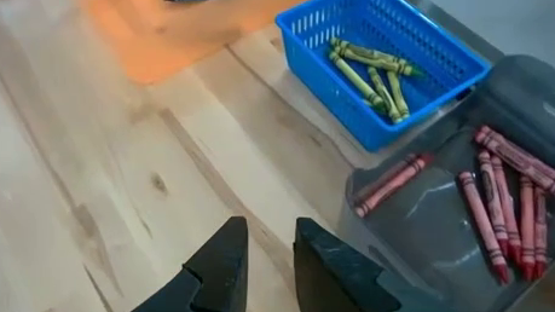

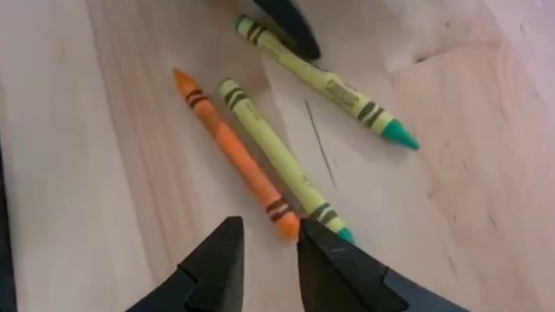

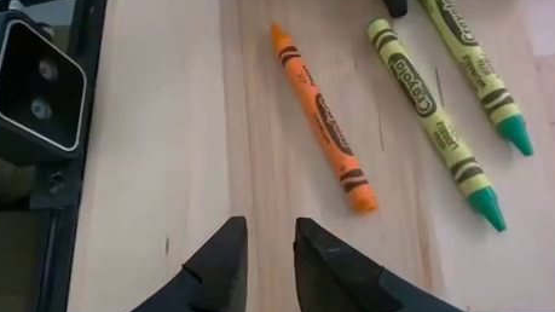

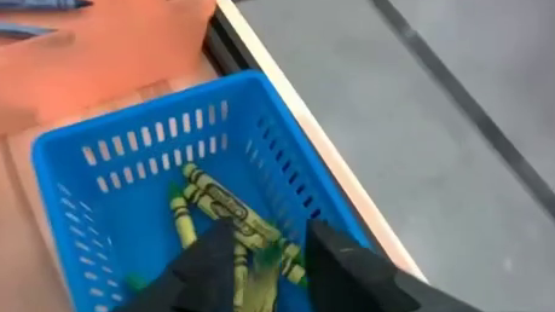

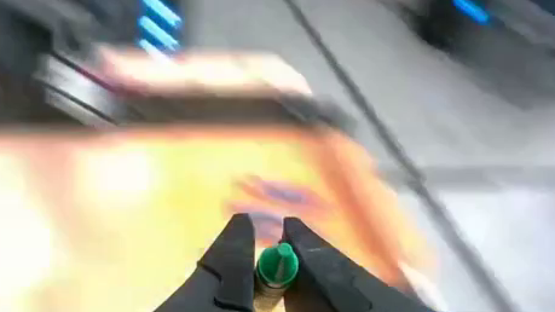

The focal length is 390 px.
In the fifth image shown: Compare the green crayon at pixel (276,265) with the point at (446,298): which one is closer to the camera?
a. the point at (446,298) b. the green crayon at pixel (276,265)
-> b
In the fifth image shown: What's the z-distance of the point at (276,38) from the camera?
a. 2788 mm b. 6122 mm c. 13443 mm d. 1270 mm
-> a
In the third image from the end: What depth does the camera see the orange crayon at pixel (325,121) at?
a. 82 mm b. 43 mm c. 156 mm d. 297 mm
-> c
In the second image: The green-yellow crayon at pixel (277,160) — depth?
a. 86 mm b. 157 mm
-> b
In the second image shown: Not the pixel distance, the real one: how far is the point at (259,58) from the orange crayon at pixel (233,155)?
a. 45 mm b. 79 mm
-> a
